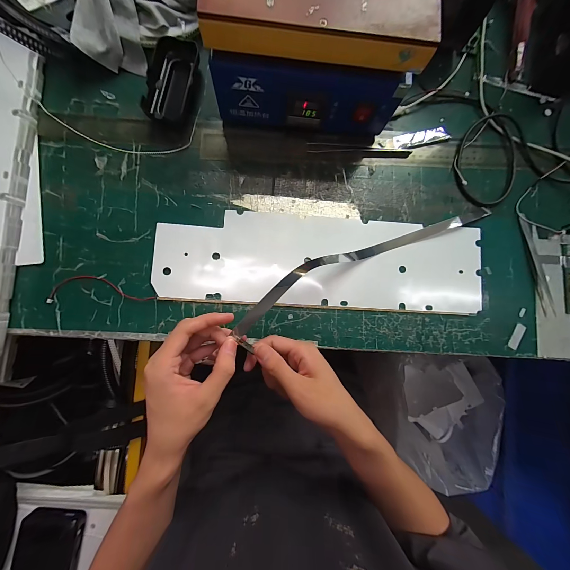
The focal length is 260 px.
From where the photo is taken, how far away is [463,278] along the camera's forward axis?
0.352 meters

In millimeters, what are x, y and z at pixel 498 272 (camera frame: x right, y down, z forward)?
(294, -17, 356)

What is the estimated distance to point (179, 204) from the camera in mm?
331

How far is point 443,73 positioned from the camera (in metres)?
0.374

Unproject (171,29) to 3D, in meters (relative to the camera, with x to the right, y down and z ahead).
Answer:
(-0.147, -0.331, 0.336)

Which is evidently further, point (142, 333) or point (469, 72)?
point (469, 72)

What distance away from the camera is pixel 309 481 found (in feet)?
1.138

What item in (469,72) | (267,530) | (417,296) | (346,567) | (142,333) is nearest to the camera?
(346,567)

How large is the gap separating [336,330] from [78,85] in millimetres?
458

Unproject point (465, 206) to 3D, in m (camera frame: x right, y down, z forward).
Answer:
(0.252, -0.110, 0.361)

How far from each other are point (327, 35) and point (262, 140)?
141 millimetres

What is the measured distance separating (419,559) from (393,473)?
0.095 m

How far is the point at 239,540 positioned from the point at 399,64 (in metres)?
0.487

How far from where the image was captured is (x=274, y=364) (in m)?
0.265

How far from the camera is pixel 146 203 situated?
32.9 cm

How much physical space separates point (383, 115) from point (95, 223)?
0.381m

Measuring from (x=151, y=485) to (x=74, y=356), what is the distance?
0.369m

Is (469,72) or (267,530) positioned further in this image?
(469,72)

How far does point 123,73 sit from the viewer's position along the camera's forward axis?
1.122 ft

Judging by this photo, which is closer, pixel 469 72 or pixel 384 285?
pixel 384 285

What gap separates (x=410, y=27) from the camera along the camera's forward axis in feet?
0.750

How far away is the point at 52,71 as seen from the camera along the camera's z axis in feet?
1.086

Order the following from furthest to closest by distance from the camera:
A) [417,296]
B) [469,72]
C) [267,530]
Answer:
[469,72] → [417,296] → [267,530]
